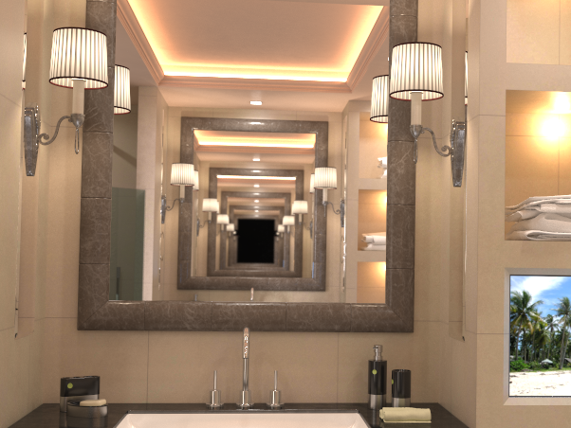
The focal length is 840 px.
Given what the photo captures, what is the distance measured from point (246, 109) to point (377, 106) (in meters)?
0.45

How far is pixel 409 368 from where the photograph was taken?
288 cm

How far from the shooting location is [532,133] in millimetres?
2818

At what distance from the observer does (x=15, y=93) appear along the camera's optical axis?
2.47 metres

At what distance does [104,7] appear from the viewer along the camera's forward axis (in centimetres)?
287

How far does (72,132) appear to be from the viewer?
288 cm

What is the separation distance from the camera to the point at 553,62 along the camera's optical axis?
9.29 ft

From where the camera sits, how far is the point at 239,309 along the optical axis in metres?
2.83

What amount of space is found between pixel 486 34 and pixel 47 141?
1.46 metres

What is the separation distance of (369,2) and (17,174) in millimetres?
1306

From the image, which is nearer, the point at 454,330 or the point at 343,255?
the point at 454,330

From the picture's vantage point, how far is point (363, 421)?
8.52ft

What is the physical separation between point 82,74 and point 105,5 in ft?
1.38

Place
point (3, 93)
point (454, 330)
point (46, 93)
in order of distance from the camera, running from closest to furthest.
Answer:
1. point (3, 93)
2. point (454, 330)
3. point (46, 93)

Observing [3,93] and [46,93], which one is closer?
[3,93]

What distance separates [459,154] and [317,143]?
51cm

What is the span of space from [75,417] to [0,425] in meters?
0.26

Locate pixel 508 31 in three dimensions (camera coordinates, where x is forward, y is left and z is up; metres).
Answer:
(2.83, -0.76, 0.62)

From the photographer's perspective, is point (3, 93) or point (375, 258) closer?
point (3, 93)

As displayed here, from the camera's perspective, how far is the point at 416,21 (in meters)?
2.92

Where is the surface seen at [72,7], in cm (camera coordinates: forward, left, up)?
(291, 72, 70)

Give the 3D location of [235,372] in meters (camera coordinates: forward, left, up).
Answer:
(2.86, 0.17, -0.54)

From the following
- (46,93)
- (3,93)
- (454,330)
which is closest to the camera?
(3,93)
